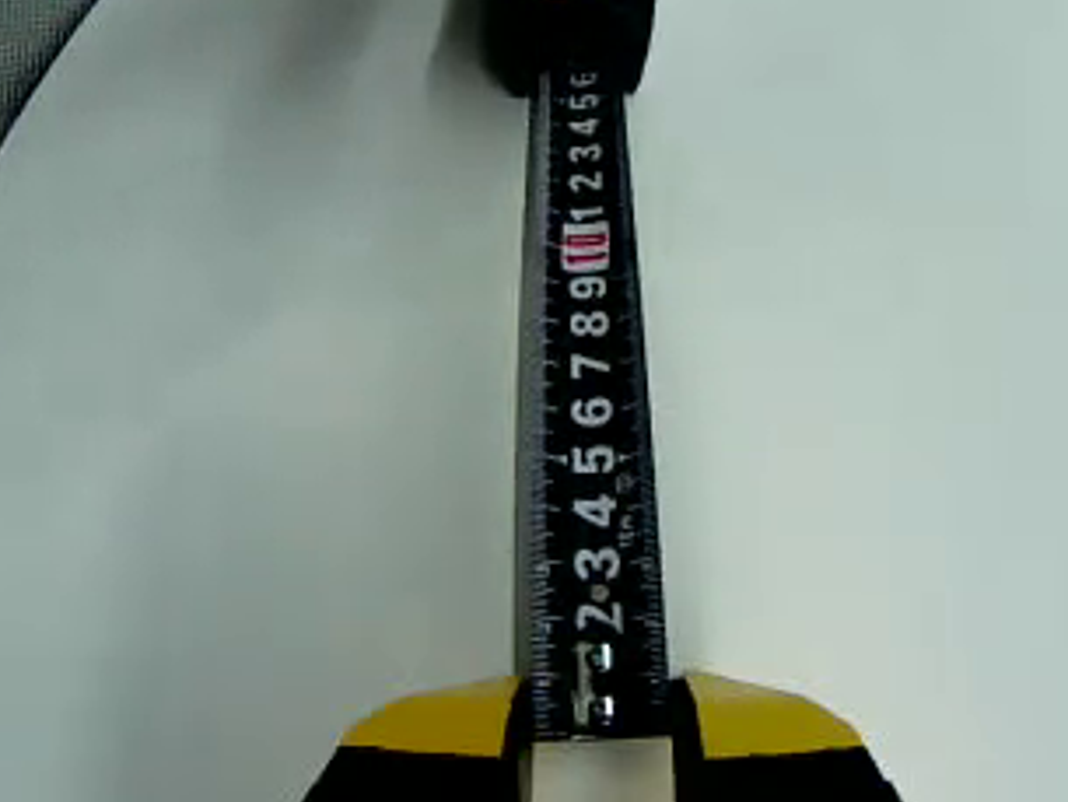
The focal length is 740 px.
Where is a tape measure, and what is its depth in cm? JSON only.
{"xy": [597, 663], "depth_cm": 11.5}
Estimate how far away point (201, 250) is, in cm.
18.4
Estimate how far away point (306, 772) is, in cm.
11.9
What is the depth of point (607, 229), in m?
0.17
